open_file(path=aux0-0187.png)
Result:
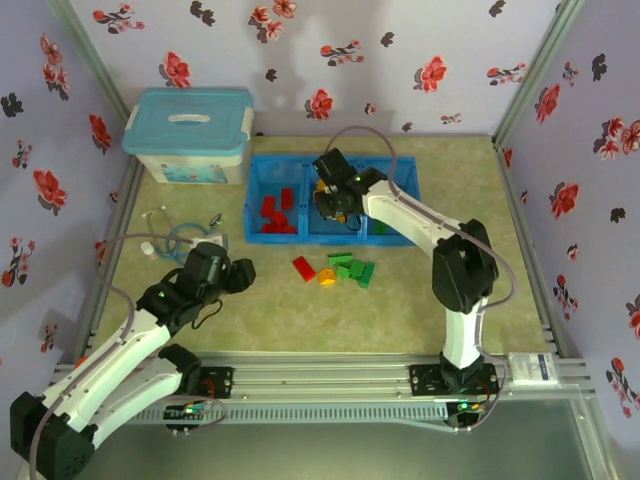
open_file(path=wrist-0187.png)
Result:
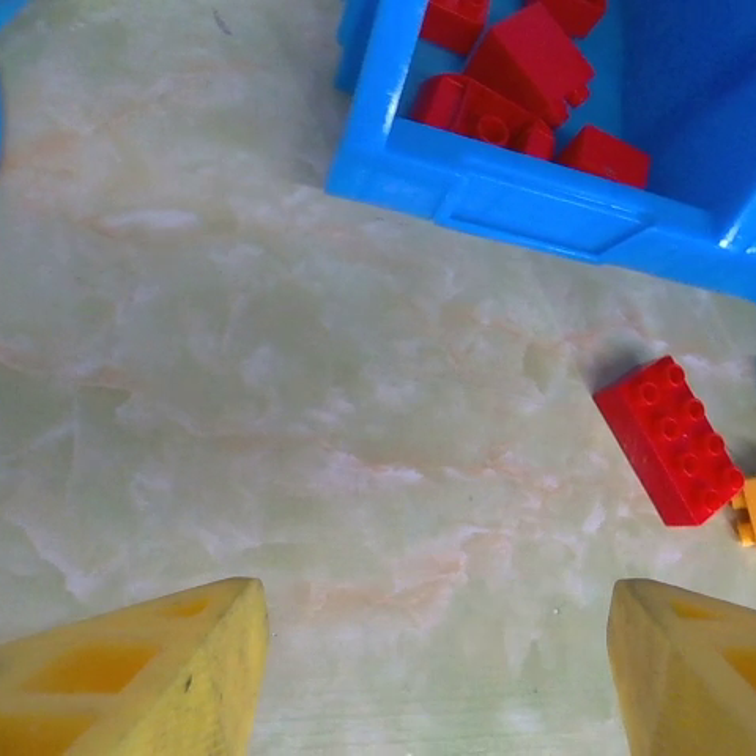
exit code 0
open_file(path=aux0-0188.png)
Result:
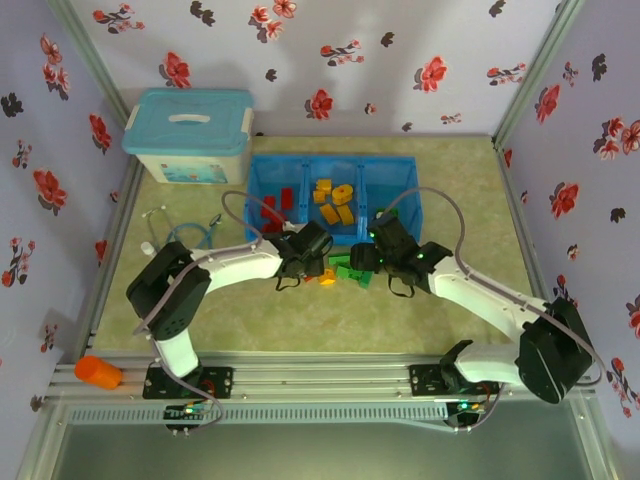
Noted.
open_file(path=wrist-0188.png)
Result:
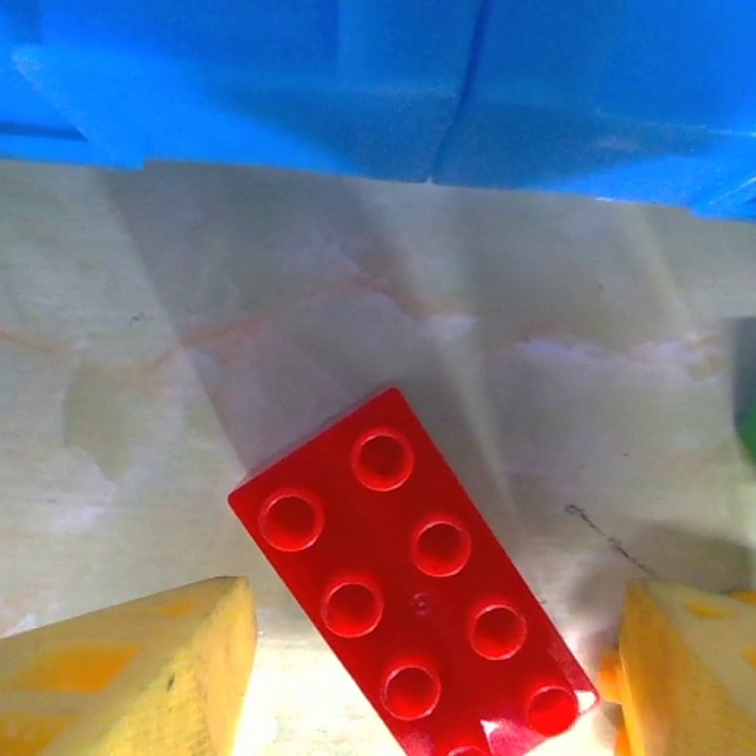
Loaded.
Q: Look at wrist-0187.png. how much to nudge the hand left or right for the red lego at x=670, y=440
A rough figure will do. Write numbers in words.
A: Ninety millimetres right.
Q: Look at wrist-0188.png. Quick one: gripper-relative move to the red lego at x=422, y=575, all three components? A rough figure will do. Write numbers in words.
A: Two millimetres left, one millimetre down and zero millimetres back.
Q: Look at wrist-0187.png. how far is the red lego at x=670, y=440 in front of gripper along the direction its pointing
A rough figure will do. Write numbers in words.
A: One hundred thirty-one millimetres.
